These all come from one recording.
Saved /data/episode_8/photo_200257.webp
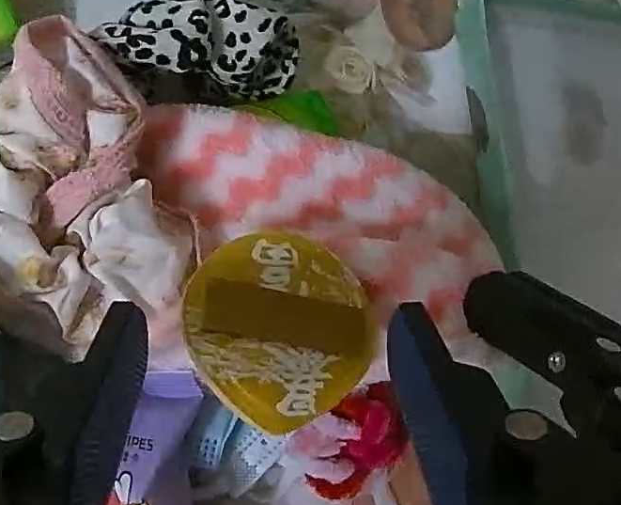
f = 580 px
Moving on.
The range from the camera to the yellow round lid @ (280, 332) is 14.3cm.
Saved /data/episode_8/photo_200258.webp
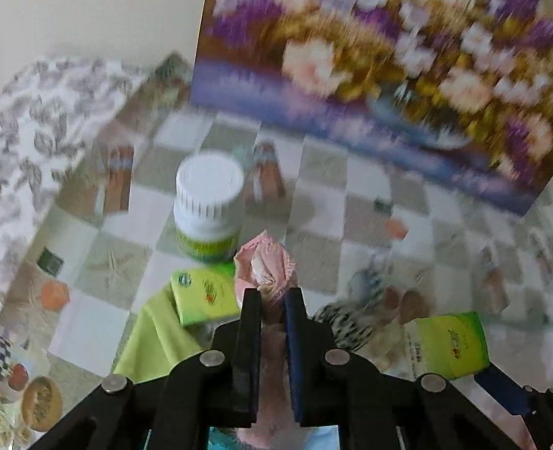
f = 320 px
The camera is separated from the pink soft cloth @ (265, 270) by 14.3cm.
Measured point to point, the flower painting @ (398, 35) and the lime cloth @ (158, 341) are 40.9cm apart.
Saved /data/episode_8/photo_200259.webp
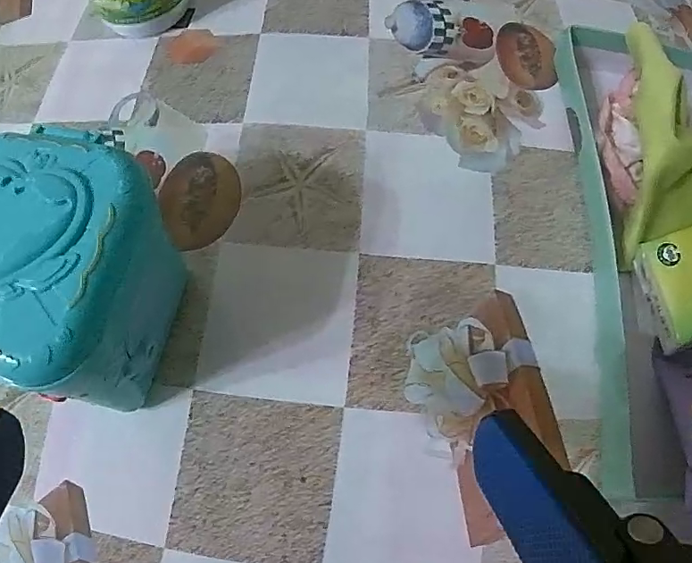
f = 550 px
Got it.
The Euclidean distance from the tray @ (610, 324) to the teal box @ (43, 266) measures 21.1cm.
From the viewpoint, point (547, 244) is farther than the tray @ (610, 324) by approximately 3.2cm.
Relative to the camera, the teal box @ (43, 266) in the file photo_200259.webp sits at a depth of 13.9cm.
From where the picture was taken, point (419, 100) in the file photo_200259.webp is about 27.1cm away.
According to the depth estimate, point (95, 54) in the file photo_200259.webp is 28.2cm from the camera.
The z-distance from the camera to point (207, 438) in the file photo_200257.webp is 18.0cm.
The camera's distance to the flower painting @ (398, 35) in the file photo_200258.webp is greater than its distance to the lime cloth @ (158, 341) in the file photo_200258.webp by 6.7cm.
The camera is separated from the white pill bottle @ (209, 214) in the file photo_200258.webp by 22.0cm.
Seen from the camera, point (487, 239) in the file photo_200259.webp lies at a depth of 24.3cm.
